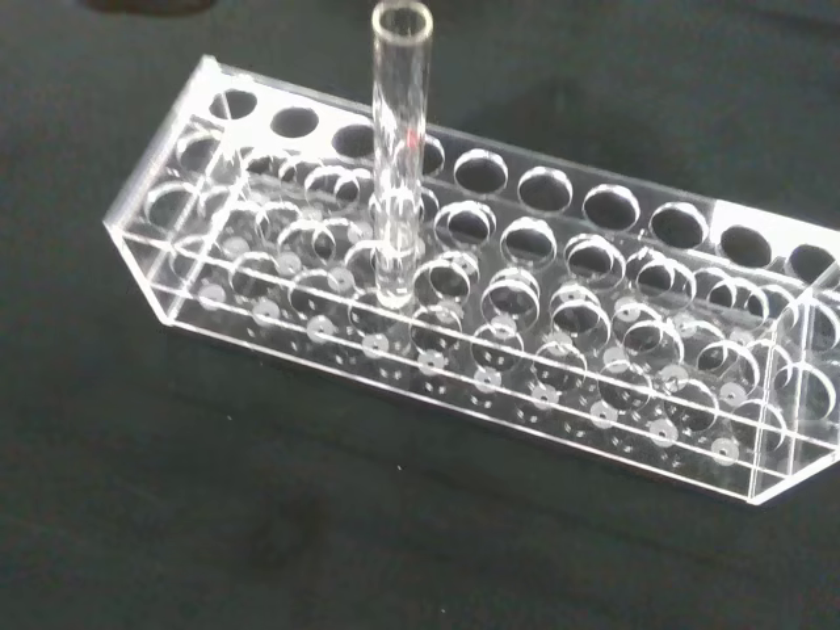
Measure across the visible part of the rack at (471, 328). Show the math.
True span ≈ 10.5 cm
Opposite edges: (451, 408), (527, 151)
Span in pixels = √((527 - 451)² + (408 - 151)²) = 268 px
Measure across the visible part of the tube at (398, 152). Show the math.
True span ≈ 1.5 cm
Opposite edges: (374, 152), (423, 152)
Span in pixels = 423 - 374 = 49 px
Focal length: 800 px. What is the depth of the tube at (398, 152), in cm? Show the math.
Depth = focal length × true span / span in pixels = 800 × 1.5 / 49 = 24.5 cm
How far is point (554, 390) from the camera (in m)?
0.321
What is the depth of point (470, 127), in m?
0.386
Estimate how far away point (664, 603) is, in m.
0.292
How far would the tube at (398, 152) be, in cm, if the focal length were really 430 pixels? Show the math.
Depth = focal length × true span / span in pixels = 430 × 1.5 / 49 = 13.2 cm
